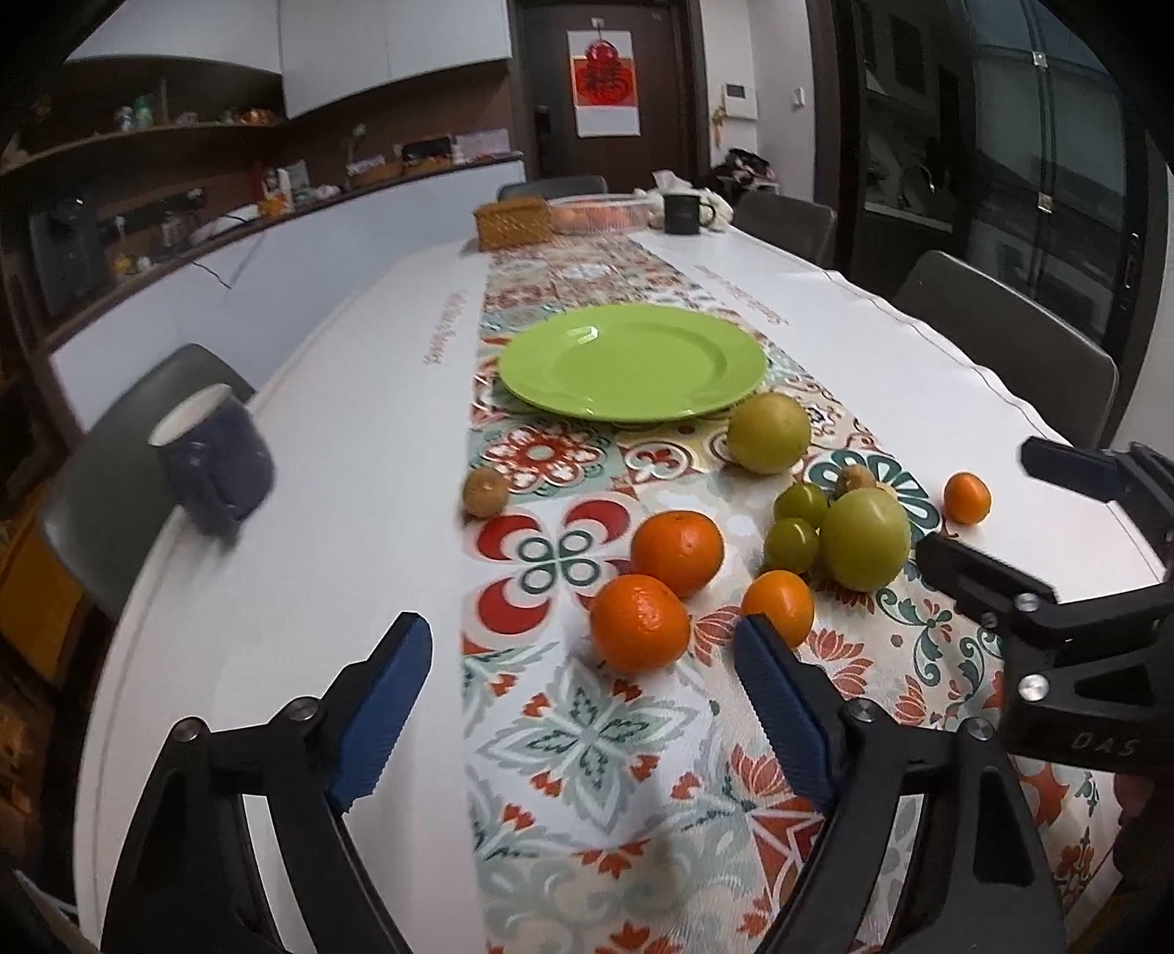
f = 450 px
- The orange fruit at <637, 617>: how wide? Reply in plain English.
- 0.037 m or so.
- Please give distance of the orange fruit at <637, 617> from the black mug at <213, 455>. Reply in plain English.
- Estimated: 0.293 m.
